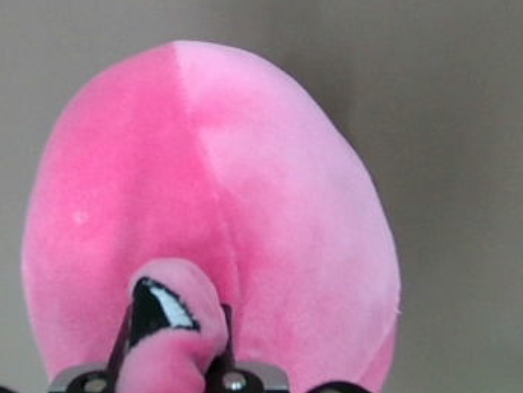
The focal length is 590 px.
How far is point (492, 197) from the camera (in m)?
0.604
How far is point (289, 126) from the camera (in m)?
0.185
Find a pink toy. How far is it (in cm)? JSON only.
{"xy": [194, 157], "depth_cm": 17.0}
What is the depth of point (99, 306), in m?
0.160
